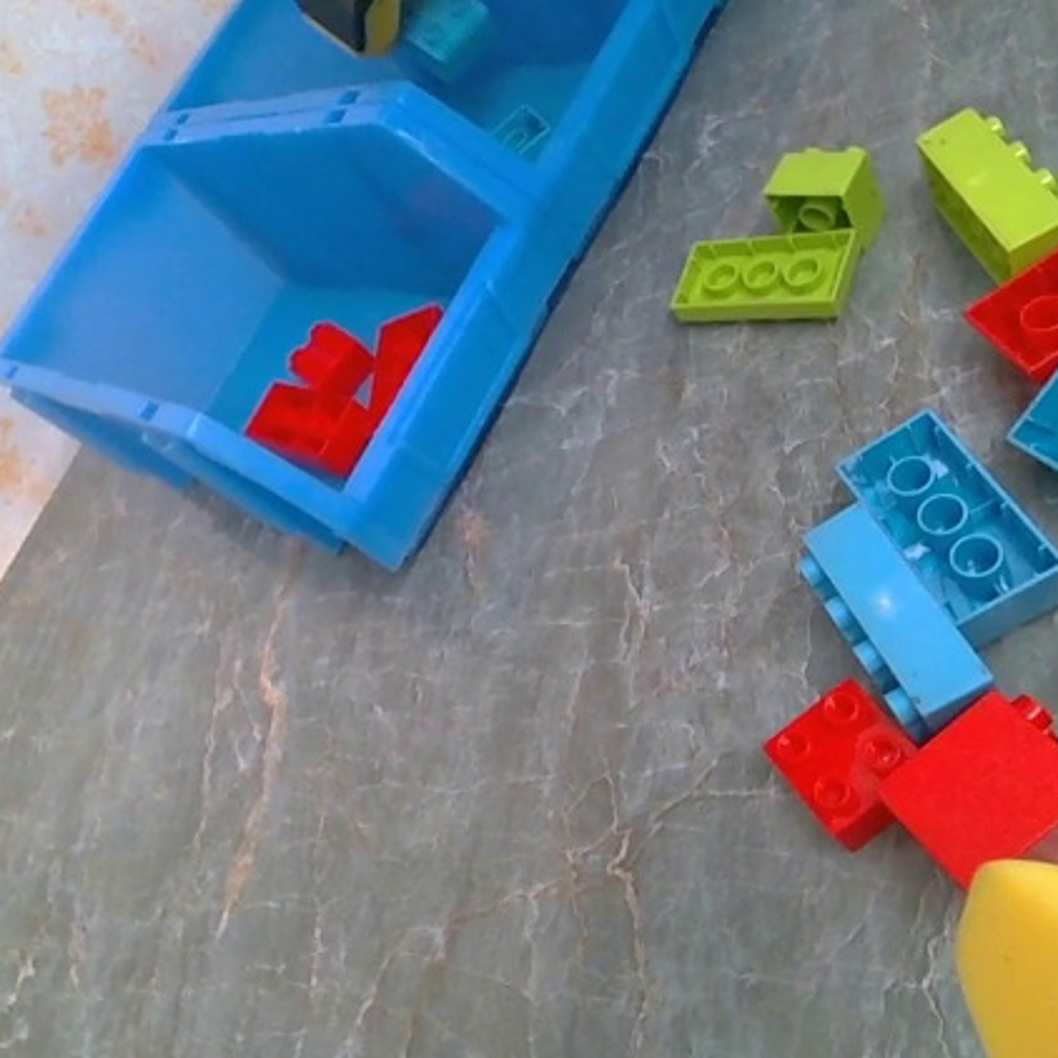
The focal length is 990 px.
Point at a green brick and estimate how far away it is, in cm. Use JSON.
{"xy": [773, 274], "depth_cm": 36.1}
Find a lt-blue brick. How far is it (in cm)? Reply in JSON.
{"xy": [911, 650], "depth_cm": 25.2}
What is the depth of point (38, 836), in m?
0.470
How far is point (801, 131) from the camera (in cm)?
40.4
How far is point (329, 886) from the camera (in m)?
0.360
